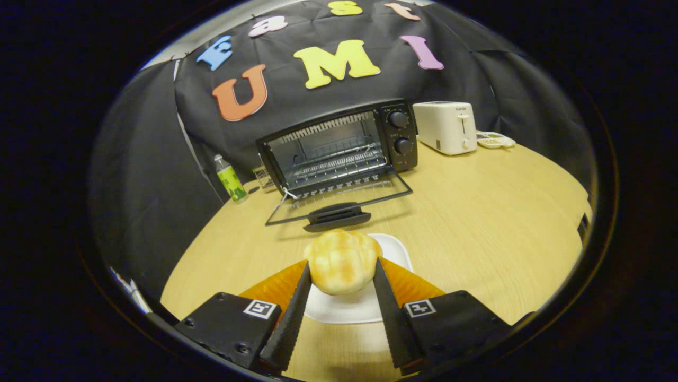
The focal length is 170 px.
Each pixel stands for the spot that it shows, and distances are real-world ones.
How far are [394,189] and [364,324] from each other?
28.5 cm

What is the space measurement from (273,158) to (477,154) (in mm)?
531

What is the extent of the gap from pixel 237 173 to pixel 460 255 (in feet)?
3.02

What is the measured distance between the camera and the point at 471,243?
16.3 centimetres

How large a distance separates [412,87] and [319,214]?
76.1 cm

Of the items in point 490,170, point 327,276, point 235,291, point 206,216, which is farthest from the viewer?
point 206,216

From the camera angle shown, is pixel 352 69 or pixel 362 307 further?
pixel 352 69

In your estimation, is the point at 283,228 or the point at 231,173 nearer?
the point at 283,228

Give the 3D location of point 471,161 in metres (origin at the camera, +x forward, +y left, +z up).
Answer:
(0.345, -0.326, 0.106)

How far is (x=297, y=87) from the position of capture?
588 millimetres

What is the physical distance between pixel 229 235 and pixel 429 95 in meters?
0.98

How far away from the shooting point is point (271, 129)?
0.66 metres

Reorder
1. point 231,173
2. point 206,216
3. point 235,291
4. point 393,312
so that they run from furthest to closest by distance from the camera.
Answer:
point 206,216 → point 231,173 → point 235,291 → point 393,312

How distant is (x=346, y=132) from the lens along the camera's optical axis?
1.693ft

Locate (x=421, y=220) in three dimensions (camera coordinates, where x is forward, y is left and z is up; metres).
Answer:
(0.239, -0.117, -0.039)

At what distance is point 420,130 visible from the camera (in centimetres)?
48.4

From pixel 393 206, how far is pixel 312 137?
0.37m

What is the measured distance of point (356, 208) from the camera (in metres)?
0.26

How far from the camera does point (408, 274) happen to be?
0.11m

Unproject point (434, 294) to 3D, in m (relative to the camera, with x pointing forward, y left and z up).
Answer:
(0.077, -0.054, -0.065)

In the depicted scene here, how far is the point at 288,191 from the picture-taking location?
0.39 metres

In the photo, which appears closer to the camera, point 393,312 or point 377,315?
point 393,312

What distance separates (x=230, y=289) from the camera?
19.2 centimetres
